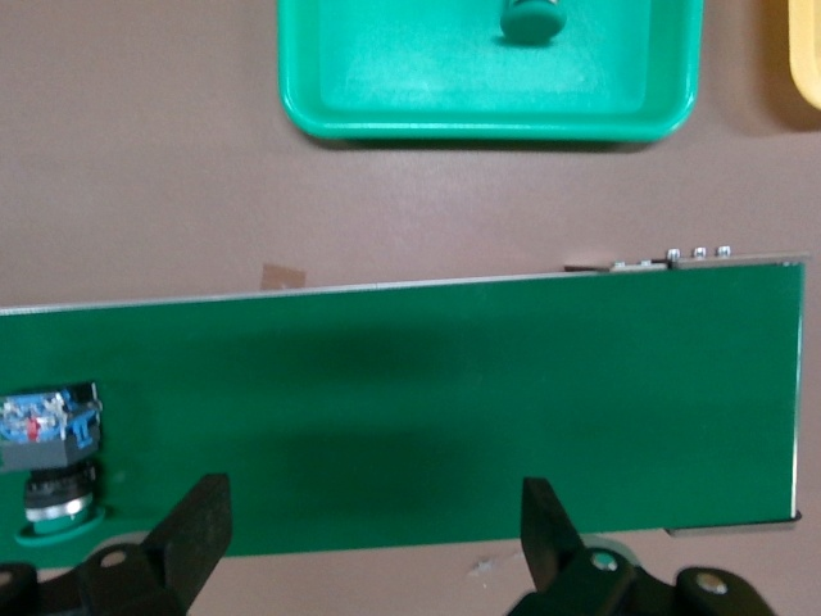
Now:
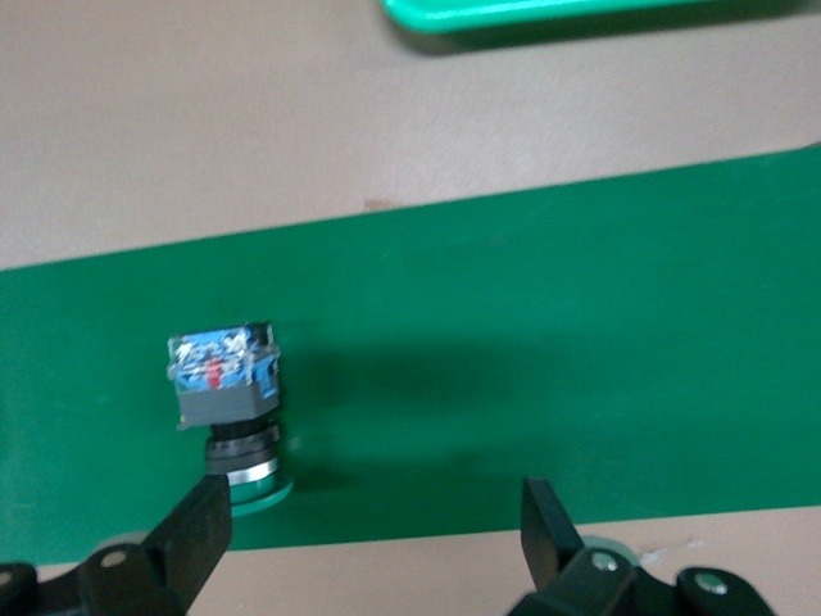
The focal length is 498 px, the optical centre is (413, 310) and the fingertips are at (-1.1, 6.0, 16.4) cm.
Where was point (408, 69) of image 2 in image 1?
[306, 158]
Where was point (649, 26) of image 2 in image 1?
[508, 146]
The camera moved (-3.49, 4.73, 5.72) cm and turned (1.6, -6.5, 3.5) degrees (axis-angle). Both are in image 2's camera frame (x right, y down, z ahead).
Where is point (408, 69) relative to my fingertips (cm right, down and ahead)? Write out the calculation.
Match in image 1: (306, 158)
Lens distortion: small
Without the rotation = (306, 158) rotated by (-1.6, 6.5, -3.5) degrees = (356, 181)
Shift in y = 181 - 69 = 112 px
Pixels from centre = 181 - 310 = -129 px
Depth = (focal length · move down - pixels from centre · move ahead) / shift = (498 · 4.73 - (-129) · 5.72) / 112 = (2355.54 - (-737.88)) / 112 = 3093.42 / 112 = 27.6 cm
Right of the camera = (x - centre x) · depth / focal length = (408 - 413) · 27.6 / 498 = -0.3 cm
Down from the camera = (y - centre y) · depth / focal length = (69 - 310) · 27.6 / 498 = -13.4 cm
From the fingertips = (right, down, depth) - fingertips = (-0.3, -13.4, 27.6) - (-1.1, 6.0, 16.4) = (0.8, -19.4, 11.2) cm
Between the fingers? no
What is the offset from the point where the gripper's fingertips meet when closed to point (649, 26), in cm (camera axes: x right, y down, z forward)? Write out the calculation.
Match in image 1: (508, 146)
Lens distortion: small
Without the rotation = (508, 146) rotated by (-1.6, 6.5, -3.5) degrees = (557, 150)
Shift in y = 150 - 26 = 124 px
Pixels from centre = 150 - 310 = -160 px
Depth = (focal length · move down - pixels from centre · move ahead) / shift = (498 · 4.73 - (-160) · 5.72) / 124 = (2355.54 - (-915.2)) / 124 = 3270.74 / 124 = 26.4 cm
Right of the camera ≈ 12.7 cm
Down from the camera ≈ -15.2 cm
From the fingertips = (right, down, depth) - fingertips = (12.7, -15.2, 26.4) - (-1.1, 6.0, 16.4) = (13.8, -21.2, 10.0) cm
Between the fingers? no
